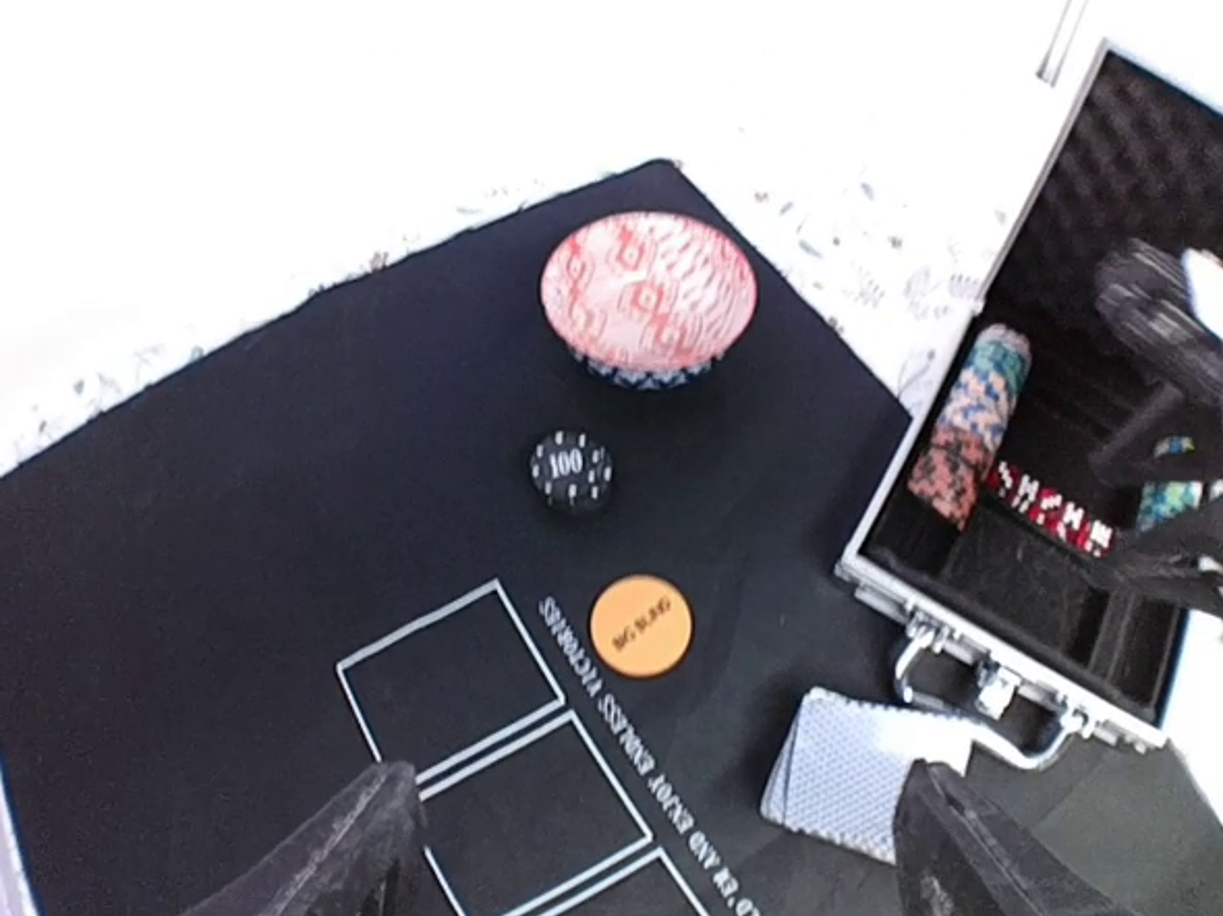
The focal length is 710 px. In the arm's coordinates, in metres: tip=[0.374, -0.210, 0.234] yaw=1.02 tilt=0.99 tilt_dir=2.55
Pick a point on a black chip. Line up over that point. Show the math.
Black chip: at (569, 465)
Going straight down, the gripper lands at: (630, 821)
Error right in the image ≈ -0.034 m
Error up in the image ≈ 0.176 m
Image right, in the arm's axes = (cos(yaw), sin(yaw)) = (cos(1.02), sin(1.02)) = (0.523, 0.852)
Image up, in the arm's axes = (-sin(yaw), cos(yaw)) = (-0.852, 0.523)
Move = error right * image right + error up * image up = -0.034 * (0.523, 0.852) + 0.176 * (-0.852, 0.523) = (-0.168, 0.063) m
New position = tip + move = (0.374, -0.210) + (-0.168, 0.063) = (0.206, -0.147) m
Length of the move = sqrt((-0.168)^2 + 0.063^2) = 0.179 m
Lined up to begin with (within 0.02 m)? 0.179 >= 0.02, so no
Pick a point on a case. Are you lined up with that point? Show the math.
Case: at (1149, 164)
Going straight down, the gripper lands at: (630, 821)
Error right in the image ≈ 0.253 m
Error up in the image ≈ 0.264 m
Image right, in the arm's axes = (cos(yaw), sin(yaw)) = (cos(1.02), sin(1.02)) = (0.523, 0.852)
Image up, in the arm's axes = (-sin(yaw), cos(yaw)) = (-0.852, 0.523)
Move = error right * image right + error up * image up = 0.253 * (0.523, 0.852) + 0.264 * (-0.852, 0.523) = (-0.093, 0.354) m
New position = tip + move = (0.374, -0.210) + (-0.093, 0.354) = (0.281, 0.144) m
Length of the move = sqrt((-0.093)^2 + 0.354^2) = 0.366 m
Lined up (within 0.02 m)? 0.366 >= 0.02, so no
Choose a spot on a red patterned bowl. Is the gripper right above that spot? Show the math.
Red patterned bowl: at (647, 289)
Going straight down, the gripper lands at: (630, 821)
Error right in the image ≈ 0.005 m
Error up in the image ≈ 0.303 m
Image right, in the arm's axes = (cos(yaw), sin(yaw)) = (cos(1.02), sin(1.02)) = (0.523, 0.852)
Image up, in the arm's axes = (-sin(yaw), cos(yaw)) = (-0.852, 0.523)
Move = error right * image right + error up * image up = 0.005 * (0.523, 0.852) + 0.303 * (-0.852, 0.523) = (-0.256, 0.163) m
New position = tip + move = (0.374, -0.210) + (-0.256, 0.163) = (0.118, -0.047) m
Length of the move = sqrt((-0.256)^2 + 0.163^2) = 0.303 m
Lined up (within 0.02 m)? 0.303 >= 0.02, so no
